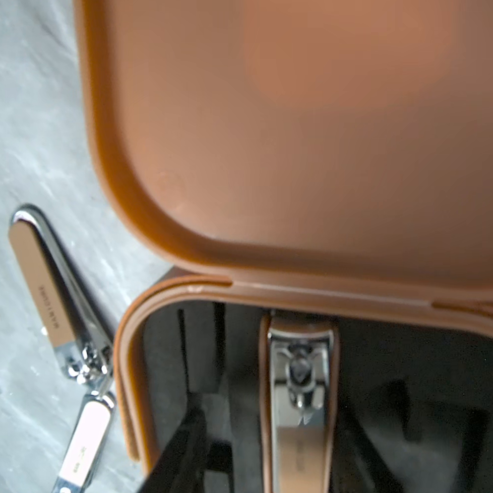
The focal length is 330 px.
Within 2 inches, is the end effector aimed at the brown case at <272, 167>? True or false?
false
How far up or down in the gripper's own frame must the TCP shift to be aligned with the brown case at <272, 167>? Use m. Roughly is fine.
up: 0.07 metres
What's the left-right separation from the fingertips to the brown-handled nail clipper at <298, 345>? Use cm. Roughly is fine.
1 centimetre right
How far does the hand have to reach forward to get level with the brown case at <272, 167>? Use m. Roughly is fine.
0.01 metres
